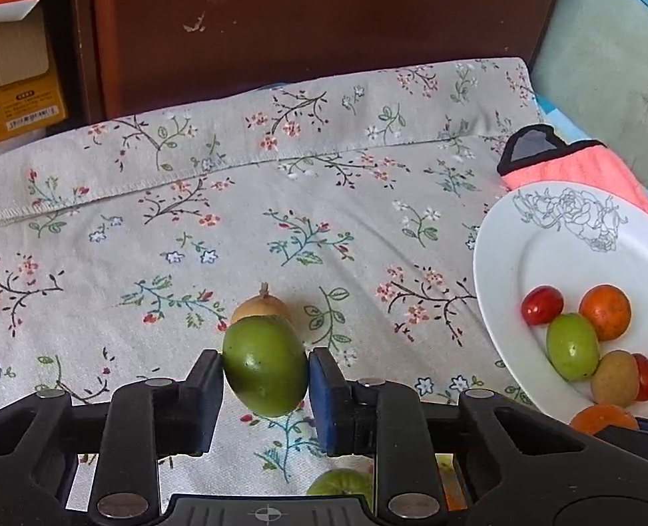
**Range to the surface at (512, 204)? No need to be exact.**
30 centimetres

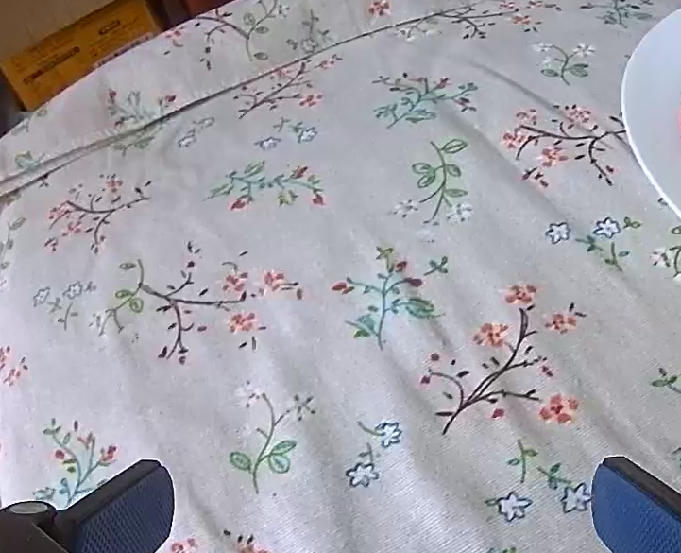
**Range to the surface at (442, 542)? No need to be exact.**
19 centimetres

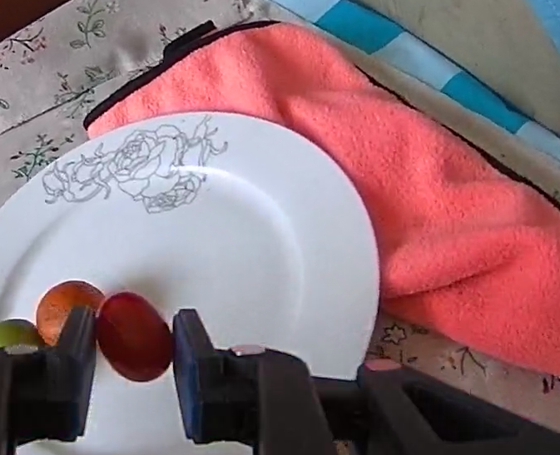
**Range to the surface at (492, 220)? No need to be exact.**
22 centimetres

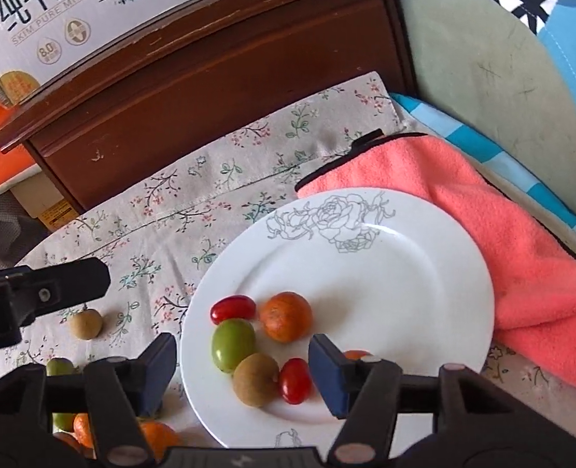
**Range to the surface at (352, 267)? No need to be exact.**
26 centimetres

